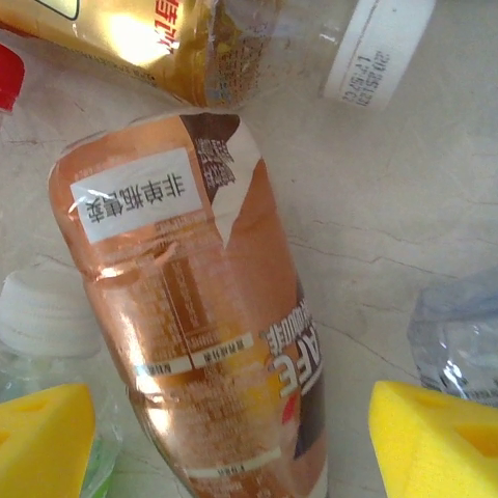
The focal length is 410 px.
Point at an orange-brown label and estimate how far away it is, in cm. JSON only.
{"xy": [164, 208], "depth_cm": 8.7}
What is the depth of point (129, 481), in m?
0.16
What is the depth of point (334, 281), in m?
0.14
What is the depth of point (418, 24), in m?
0.09
